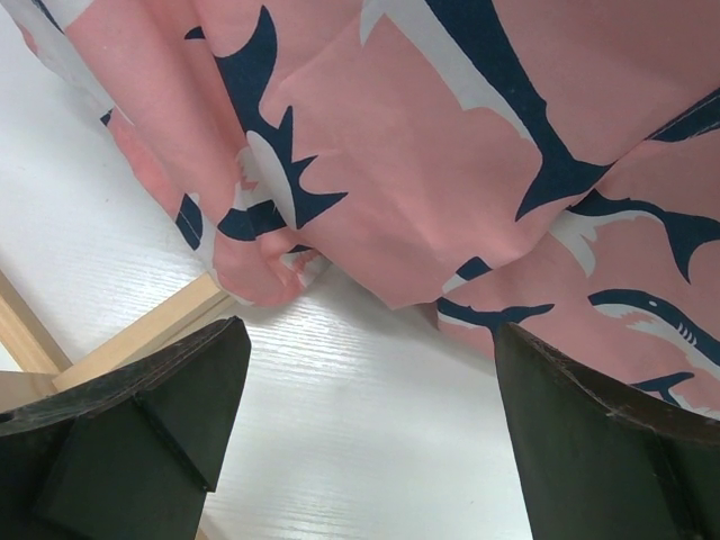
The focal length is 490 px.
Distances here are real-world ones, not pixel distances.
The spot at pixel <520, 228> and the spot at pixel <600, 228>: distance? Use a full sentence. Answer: A string stretched from the spot at pixel <520, 228> to the spot at pixel <600, 228> would measure 3.2 centimetres.
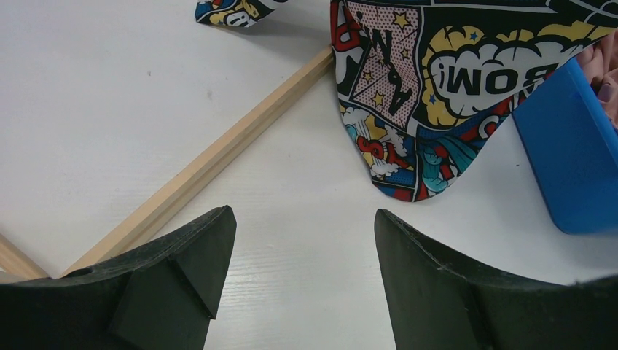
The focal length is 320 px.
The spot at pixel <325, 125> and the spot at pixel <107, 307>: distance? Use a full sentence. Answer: A string stretched from the spot at pixel <325, 125> to the spot at pixel <107, 307> would measure 37.6 centimetres.
